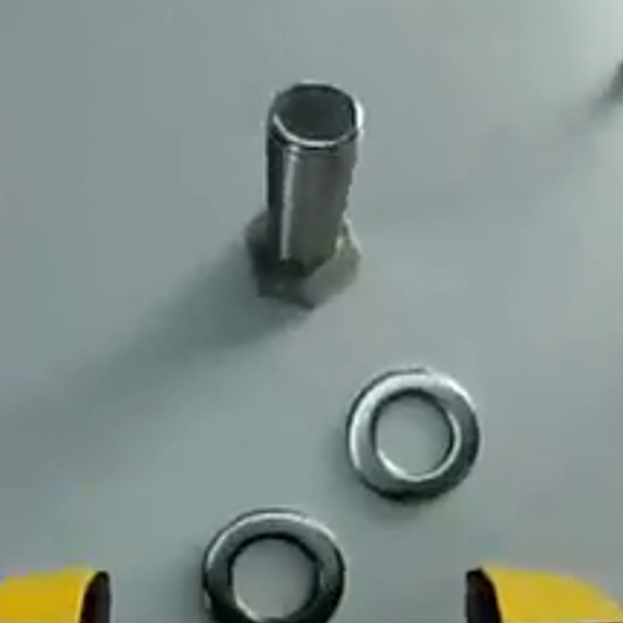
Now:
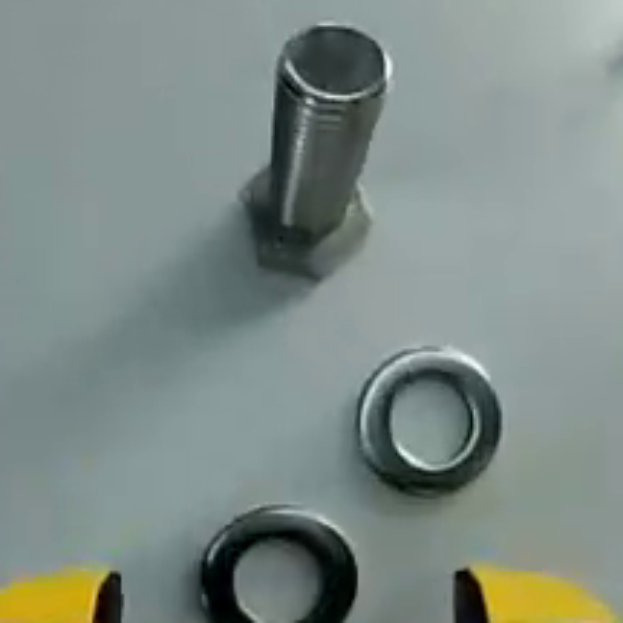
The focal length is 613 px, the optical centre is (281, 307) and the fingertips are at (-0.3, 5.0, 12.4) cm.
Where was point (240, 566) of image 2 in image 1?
[238, 566]
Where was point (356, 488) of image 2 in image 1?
[345, 496]
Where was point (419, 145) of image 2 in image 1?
[409, 184]
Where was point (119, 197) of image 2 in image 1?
[131, 234]
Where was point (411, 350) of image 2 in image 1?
[397, 371]
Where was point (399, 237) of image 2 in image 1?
[389, 271]
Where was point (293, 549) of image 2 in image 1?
[286, 550]
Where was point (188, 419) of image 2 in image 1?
[192, 432]
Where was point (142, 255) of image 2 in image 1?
[152, 286]
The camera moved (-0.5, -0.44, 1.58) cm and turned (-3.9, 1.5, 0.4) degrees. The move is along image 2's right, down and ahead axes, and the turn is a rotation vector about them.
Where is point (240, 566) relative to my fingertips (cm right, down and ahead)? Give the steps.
In image 1: (238, 566)
Lens distortion: large, but it has little effect on this depth
Without the rotation = (238, 566) rotated by (3.9, -1.5, -0.4) degrees = (225, 519)
Shift in y = 519 - 566 = -47 px
Pixels from centre = 519 - 307 = 212 px
Depth = (focal length × move down - pixels from centre × move ahead) / shift = (613 × (-0.44) - 212 × 1.58) / (-47) = (-269.72 - 334.96) / (-47) = -604.68 / (-47) = 12.9 cm
Right of the camera ≈ -0.9 cm
Down from the camera ≈ 5.8 cm
From the fingertips = (right, down, depth) - fingertips = (-0.9, 5.8, 12.9) - (-0.3, 5.0, 12.4) = (-0.6, 0.8, 0.5) cm
Between the fingers? yes
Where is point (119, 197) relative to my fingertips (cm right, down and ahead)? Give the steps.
In image 1: (131, 234)
Lens distortion: small
Without the rotation = (131, 234) rotated by (3.9, -1.5, -0.4) degrees = (112, 192)
Shift in x = 112 - 119 = -7 px, too small to triangulate
Depth by eye ≈ 15.8 cm
Right of the camera = (x - centre x) × depth / focal length = (119 - 281) × 15.8 / 613 = -4.2 cm
Down from the camera = (y - centre y) × depth / focal length = (197 - 307) × 15.8 / 613 = -2.8 cm
From the fingertips = (right, down, depth) - fingertips = (-4.2, -2.8, 15.8) - (-0.3, 5.0, 12.4) = (-3.9, -7.8, 3.4) cm
Between the fingers? no
